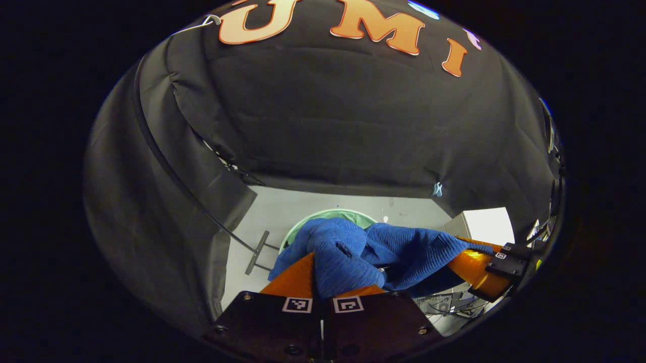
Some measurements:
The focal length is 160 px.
depth to point 248,93	49.5 cm.
farther one between point 224,188 and point 374,119	Point 224,188.
camera range to point 207,184	80.4 cm.
point 241,223 vs point 207,280 depth delta	43.8 cm.
point 230,207 range from camera	104.6 cm.
